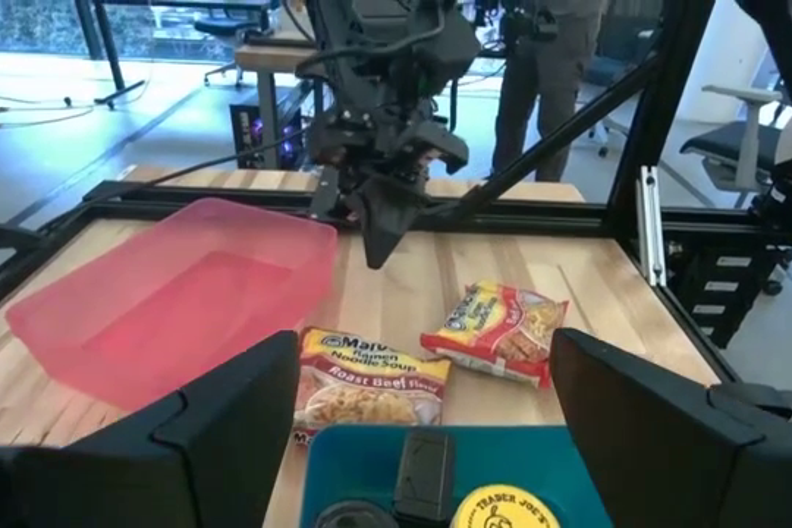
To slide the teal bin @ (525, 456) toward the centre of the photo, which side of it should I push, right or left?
Right.
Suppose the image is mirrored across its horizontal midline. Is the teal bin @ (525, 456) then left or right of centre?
Right.
